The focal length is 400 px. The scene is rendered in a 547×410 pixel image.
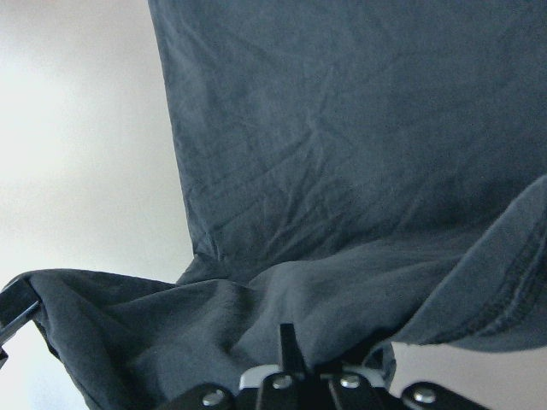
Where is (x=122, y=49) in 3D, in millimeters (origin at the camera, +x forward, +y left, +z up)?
(491, 189, 191)

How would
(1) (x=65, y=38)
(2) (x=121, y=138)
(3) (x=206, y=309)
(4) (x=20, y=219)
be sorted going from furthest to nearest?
(4) (x=20, y=219), (1) (x=65, y=38), (2) (x=121, y=138), (3) (x=206, y=309)

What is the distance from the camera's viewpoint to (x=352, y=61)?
31.3 centimetres

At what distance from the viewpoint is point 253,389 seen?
0.113 meters

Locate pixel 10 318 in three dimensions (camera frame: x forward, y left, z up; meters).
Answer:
(0.226, 0.152, -0.066)

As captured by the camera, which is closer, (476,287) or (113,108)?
(476,287)

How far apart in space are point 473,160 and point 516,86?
55 mm

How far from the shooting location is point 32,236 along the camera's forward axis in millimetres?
629

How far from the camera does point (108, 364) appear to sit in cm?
20.1

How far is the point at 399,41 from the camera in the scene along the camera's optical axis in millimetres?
294

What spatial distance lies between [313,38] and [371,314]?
10.02 inches

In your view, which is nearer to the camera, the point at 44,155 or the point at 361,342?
the point at 361,342

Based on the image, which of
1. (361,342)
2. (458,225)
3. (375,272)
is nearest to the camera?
(361,342)

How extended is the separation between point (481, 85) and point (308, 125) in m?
0.131

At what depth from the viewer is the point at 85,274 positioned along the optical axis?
0.251 m

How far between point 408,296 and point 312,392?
58mm

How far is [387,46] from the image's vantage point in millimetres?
298

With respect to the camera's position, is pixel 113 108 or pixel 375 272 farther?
pixel 113 108

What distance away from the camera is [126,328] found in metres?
0.225

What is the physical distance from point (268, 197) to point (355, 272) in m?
0.183

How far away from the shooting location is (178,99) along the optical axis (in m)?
0.382

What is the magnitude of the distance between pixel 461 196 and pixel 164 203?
30.4cm

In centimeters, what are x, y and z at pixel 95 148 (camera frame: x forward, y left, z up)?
(52.7, 23.9, 7.4)
